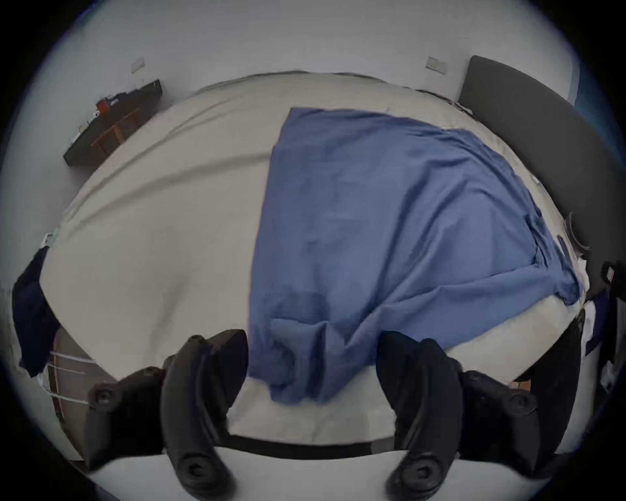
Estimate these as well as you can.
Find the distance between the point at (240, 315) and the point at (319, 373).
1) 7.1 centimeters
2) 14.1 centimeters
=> 1) 7.1 centimeters
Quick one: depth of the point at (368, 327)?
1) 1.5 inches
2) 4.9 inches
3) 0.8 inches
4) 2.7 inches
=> 2) 4.9 inches
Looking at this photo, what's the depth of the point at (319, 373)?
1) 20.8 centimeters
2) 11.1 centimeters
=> 2) 11.1 centimeters
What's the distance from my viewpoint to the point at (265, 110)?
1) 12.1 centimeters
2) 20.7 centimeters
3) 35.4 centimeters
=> 3) 35.4 centimeters
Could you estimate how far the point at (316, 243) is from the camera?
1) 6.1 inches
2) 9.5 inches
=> 1) 6.1 inches
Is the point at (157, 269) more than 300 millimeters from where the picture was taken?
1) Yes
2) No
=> 2) No
